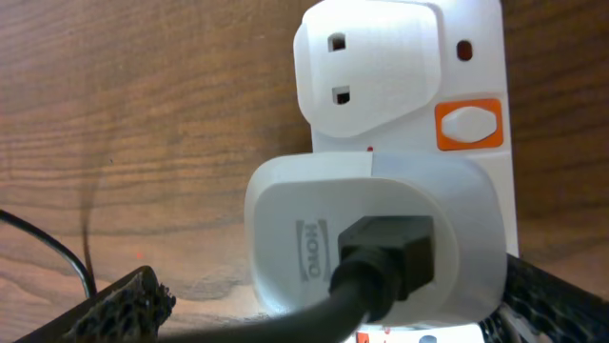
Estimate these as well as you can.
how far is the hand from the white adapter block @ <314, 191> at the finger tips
That's about 33 millimeters.
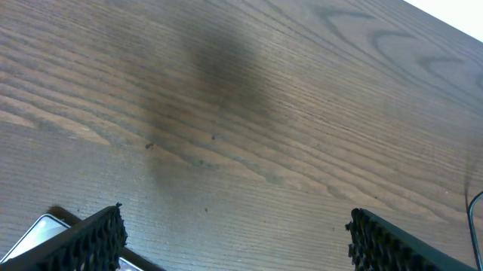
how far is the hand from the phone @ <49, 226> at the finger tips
That's about 188 millimeters.
